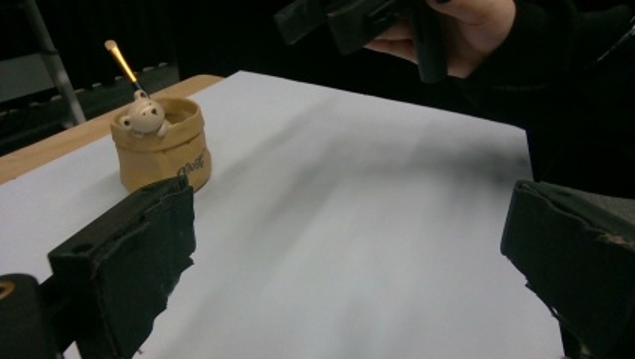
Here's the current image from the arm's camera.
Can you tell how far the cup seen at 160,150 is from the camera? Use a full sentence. From the viewpoint of this photo, the cup seen at 160,150 is 0.278 meters away.
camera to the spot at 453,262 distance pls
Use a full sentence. The spot at 453,262 appears at a camera distance of 0.271 meters.
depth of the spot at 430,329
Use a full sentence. Looking through the camera, the spot at 430,329 is about 0.222 meters away.
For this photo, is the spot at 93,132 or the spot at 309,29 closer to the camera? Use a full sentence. Between the spot at 309,29 and the spot at 93,132, the nearer to the camera turns out to be the spot at 309,29.
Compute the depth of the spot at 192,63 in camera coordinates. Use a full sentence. From the lens, the spot at 192,63 is about 1.389 meters away.
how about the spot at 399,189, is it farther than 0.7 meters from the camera No.
